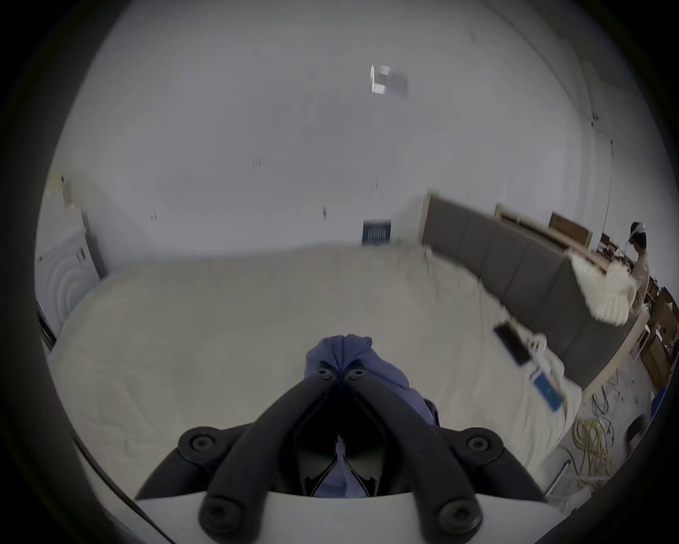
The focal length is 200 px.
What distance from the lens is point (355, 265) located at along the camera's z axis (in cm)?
84.3

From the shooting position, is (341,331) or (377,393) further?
(341,331)

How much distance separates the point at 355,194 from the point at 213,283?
81.6cm

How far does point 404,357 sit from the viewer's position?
45.0 cm

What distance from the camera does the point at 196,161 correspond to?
73.1 centimetres

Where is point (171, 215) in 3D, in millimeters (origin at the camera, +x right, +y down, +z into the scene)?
(-927, -313, 821)

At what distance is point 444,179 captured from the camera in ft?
3.52

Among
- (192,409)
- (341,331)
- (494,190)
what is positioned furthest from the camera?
(494,190)

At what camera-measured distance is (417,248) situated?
3.287 ft

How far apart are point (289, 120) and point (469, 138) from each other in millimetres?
1130

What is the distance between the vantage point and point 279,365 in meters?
0.42

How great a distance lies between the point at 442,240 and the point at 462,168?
0.62 m

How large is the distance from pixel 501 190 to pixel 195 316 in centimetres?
206.7

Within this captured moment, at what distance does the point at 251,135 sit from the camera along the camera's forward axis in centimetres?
75.5

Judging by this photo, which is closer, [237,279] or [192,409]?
[192,409]

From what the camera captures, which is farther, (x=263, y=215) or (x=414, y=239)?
(x=414, y=239)

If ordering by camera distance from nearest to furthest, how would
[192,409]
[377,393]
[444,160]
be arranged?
1. [377,393]
2. [192,409]
3. [444,160]

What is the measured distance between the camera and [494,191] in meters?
1.19

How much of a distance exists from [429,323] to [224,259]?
912 mm

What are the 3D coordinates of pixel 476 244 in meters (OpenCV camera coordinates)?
(0.566, -0.119, 0.707)

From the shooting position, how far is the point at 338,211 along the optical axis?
1.05 metres

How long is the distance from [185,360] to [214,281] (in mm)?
387

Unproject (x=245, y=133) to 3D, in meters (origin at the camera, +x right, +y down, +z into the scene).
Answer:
(-0.451, -0.667, 0.740)
